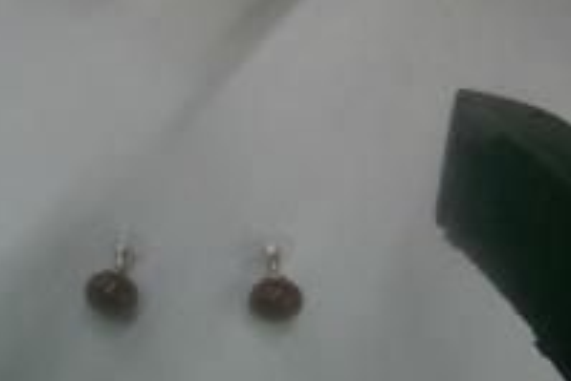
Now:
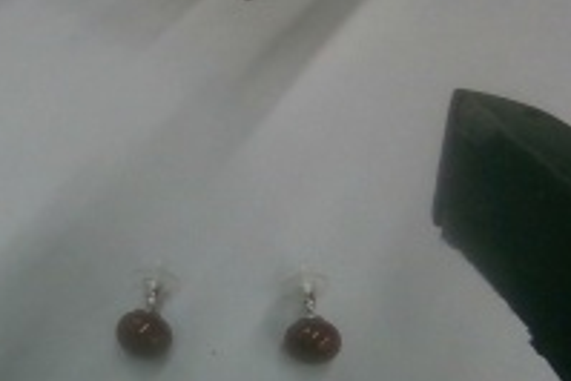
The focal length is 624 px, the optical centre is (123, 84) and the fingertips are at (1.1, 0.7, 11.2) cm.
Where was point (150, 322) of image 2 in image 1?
[117, 281]
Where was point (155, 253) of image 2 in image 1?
[127, 221]
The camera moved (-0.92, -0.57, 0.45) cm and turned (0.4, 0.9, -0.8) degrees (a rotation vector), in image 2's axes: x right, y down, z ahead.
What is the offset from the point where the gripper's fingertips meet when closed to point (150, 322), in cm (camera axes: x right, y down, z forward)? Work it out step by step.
Match in image 1: (117, 281)
Lens distortion: small
Corrected for the turn = (117, 281) rotated by (-0.4, -0.9, 0.8) degrees = (104, 286)
Shift in x = 104 - 150 = -46 px
Pixels from centre = 104 - 123 = -19 px
Depth = (focal length * move right - pixels from centre * move ahead) / shift = (624 * (-0.92) - (-19) * 0.45) / (-46) = (-574.08 - (-8.55)) / (-46) = -565.53 / (-46) = 12.3 cm
Right of the camera = (x - centre x) * depth / focal length = (150 - 123) * 12.3 / 624 = 0.5 cm
Down from the camera = (y - centre y) * depth / focal length = (322 - 84) * 12.3 / 624 = 4.7 cm
From the fingertips = (right, down, depth) - fingertips = (0.5, 4.7, 12.3) - (1.1, 0.7, 11.2) = (-0.6, 4.0, 1.1) cm
Would closing now pinch that exact spot? no
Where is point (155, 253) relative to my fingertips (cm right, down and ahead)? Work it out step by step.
Match in image 1: (127, 221)
Lens distortion: small
Corrected for the turn = (127, 221) rotated by (-0.4, -0.9, 0.8) degrees = (115, 226)
Shift in x = 115 - 155 = -40 px
Pixels from centre = 115 - 123 = -8 px
Depth = (focal length * move right - pixels from centre * move ahead) / shift = (624 * (-0.92) - (-8) * 0.45) / (-40) = (-574.08 - (-3.6)) / (-40) = -570.48 / (-40) = 14.3 cm
Right of the camera = (x - centre x) * depth / focal length = (155 - 123) * 14.3 / 624 = 0.7 cm
Down from the camera = (y - centre y) * depth / focal length = (253 - 84) * 14.3 / 624 = 3.9 cm
From the fingertips = (right, down, depth) - fingertips = (0.7, 3.9, 14.3) - (1.1, 0.7, 11.2) = (-0.4, 3.2, 3.1) cm
Would closing now pinch that exact spot? no
